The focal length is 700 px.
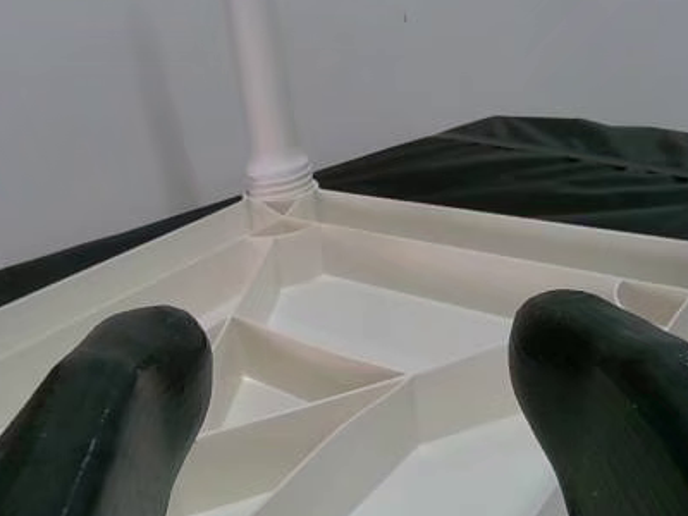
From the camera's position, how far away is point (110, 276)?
1.191ft

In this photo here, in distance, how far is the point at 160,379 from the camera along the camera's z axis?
8.0 cm

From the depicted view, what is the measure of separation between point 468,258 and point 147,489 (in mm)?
310

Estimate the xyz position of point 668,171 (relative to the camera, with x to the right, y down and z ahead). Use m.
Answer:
(0.278, -0.074, 0.622)

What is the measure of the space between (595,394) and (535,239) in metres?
0.280

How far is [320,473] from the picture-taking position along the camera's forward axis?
23.4cm

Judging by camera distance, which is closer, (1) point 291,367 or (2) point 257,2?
(1) point 291,367

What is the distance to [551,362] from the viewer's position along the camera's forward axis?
90 millimetres

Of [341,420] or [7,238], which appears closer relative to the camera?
[341,420]

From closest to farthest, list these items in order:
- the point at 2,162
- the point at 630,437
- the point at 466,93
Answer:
1. the point at 630,437
2. the point at 2,162
3. the point at 466,93

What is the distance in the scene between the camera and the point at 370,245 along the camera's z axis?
407 mm

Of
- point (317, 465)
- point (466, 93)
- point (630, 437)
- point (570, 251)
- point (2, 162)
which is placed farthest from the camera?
point (466, 93)

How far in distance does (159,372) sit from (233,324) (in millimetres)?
252

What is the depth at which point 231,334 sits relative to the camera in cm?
32.4

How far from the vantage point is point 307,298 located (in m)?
0.417

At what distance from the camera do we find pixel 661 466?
67 mm

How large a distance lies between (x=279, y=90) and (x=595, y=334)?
38.4cm

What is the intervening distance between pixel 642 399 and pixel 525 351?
2.5 centimetres

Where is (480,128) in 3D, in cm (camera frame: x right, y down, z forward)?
(15.8, -15.0, 83.2)

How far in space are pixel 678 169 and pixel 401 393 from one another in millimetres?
469

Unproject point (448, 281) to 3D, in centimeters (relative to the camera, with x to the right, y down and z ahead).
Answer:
(5.5, 1.3, 37.8)

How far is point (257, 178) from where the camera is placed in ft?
1.454

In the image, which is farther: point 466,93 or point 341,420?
point 466,93
